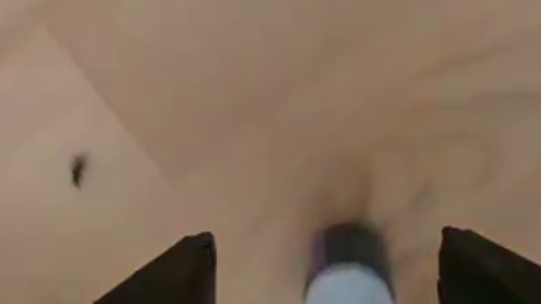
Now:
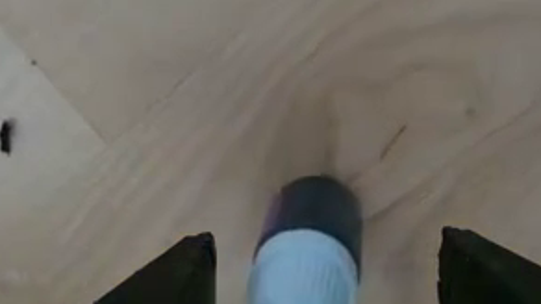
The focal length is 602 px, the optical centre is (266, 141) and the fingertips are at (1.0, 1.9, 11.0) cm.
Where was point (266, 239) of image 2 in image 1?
[316, 273]
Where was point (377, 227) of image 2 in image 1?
[405, 268]
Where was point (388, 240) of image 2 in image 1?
[413, 280]
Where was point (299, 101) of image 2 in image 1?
[339, 156]
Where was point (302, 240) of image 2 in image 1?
[351, 273]
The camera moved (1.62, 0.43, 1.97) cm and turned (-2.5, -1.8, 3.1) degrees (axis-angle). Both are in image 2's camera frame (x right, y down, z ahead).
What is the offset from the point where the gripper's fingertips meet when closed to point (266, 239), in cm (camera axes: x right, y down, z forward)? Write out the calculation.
Same point in image 1: (316, 273)
Lens distortion: small
Corrected for the turn = (316, 273) rotated by (2.5, 1.8, -3.1) degrees = (341, 243)
Shift in x = 341 - 266 = 75 px
Pixels from centre = 341 - 266 = 75 px
Depth = (focal length * move right - pixels from centre * move ahead) / shift = (602 * 1.62 - 75 * 1.97) / 75 = (975.24 - 147.75) / 75 = 827.49 / 75 = 11.0 cm
Right of the camera = (x - centre x) * depth / focal length = (266 - 266) * 11.0 / 602 = 0.0 cm
Down from the camera = (y - centre y) * depth / focal length = (239 - 141) * 11.0 / 602 = 1.8 cm
From the fingertips = (right, down, depth) - fingertips = (0.0, 1.8, 11.0) - (1.0, 1.9, 11.0) = (-1.0, -0.1, 0.0) cm
Between the fingers? yes
